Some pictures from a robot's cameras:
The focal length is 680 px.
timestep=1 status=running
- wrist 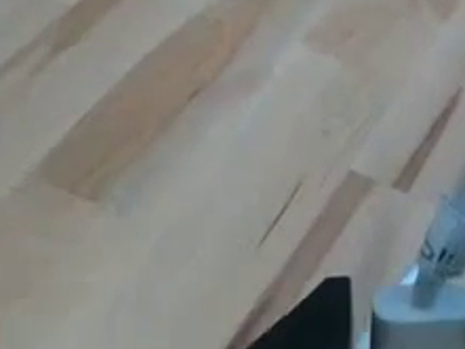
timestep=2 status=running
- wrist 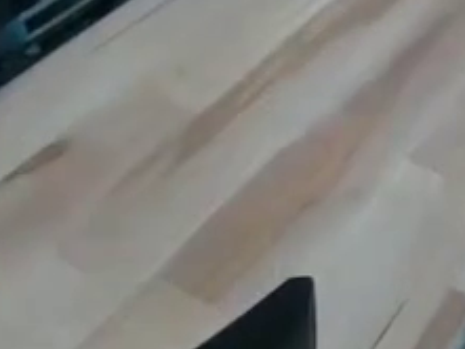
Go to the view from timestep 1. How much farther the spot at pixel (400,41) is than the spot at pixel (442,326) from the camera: 15 cm.
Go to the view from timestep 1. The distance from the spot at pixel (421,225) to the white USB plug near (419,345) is 10 cm.
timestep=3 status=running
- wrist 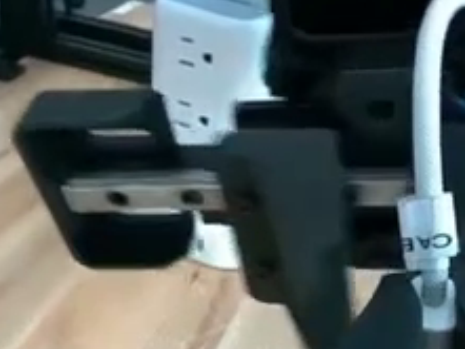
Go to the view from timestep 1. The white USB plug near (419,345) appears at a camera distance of 9 cm.
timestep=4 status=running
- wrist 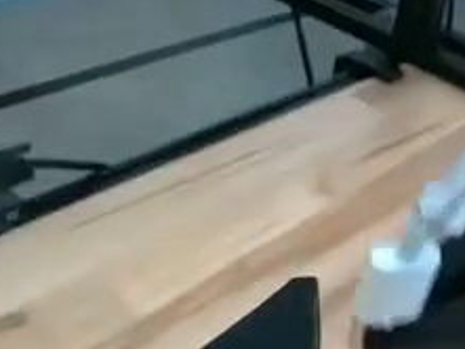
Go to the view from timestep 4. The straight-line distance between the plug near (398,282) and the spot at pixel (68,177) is 33 cm.
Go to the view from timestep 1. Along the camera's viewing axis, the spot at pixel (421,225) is 19 cm out.
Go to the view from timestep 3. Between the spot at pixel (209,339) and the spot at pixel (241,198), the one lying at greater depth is the spot at pixel (209,339).
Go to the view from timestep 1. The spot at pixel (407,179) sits 20 cm from the camera.
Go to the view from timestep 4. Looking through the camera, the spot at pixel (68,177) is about 44 cm away.
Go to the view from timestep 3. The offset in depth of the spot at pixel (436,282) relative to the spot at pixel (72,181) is -9 cm.
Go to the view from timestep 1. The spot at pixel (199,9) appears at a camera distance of 27 cm.
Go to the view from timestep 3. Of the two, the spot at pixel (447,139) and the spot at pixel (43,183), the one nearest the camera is the spot at pixel (447,139).
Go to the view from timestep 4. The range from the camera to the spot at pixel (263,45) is 239 cm.
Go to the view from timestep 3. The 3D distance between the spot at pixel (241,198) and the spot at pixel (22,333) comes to 23 cm.
